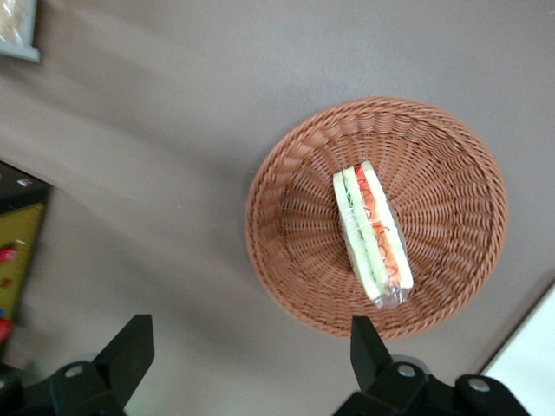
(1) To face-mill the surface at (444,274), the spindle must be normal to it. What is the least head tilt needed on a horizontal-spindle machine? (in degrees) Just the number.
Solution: 27
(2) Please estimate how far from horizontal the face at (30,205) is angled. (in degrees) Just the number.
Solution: 87
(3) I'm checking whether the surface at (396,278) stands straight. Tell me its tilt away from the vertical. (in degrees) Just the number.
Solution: 60
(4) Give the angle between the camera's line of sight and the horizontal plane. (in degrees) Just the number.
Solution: 75
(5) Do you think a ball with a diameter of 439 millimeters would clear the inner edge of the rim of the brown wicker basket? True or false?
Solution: False
